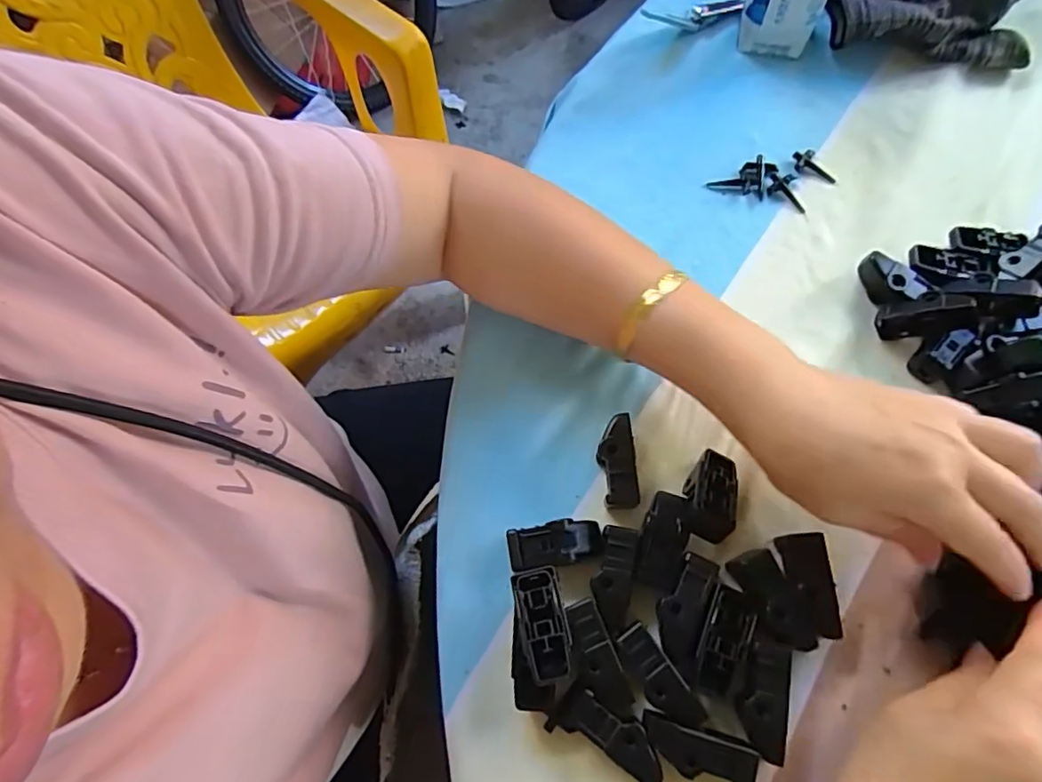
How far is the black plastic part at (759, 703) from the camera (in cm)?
26.7
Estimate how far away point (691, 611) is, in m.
0.274
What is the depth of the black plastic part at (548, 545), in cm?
30.0
